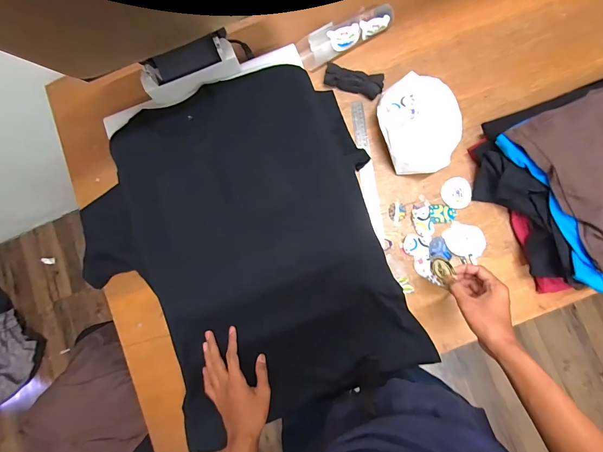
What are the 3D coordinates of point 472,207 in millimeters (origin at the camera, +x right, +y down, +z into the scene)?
(355, -38, 632)

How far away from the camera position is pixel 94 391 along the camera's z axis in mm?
863

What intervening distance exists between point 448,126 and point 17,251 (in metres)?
2.086

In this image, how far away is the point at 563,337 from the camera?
130.8 centimetres

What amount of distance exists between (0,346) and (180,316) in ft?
4.979

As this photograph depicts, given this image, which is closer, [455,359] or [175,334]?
[175,334]

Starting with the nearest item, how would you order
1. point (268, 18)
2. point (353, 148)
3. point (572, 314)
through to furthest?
point (353, 148)
point (268, 18)
point (572, 314)

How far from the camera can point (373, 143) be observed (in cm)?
66.5

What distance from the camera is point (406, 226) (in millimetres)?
641

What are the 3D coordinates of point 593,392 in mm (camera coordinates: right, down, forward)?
(1239, 705, 1290)

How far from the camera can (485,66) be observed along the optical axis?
661mm

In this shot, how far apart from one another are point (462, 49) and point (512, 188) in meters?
0.323

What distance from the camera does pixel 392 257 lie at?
0.639m

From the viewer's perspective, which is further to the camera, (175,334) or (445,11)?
(445,11)

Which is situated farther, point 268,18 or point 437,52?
point 268,18

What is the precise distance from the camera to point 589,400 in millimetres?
1289

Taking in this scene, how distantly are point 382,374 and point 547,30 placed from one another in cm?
79.4

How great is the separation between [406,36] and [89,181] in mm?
797

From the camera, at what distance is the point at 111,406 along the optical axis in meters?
0.878

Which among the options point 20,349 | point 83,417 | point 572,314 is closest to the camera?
point 83,417

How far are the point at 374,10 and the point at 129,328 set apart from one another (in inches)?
33.58

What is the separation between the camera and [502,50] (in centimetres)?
66.0

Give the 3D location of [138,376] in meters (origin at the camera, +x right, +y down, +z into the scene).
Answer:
(-0.341, 0.315, 0.634)
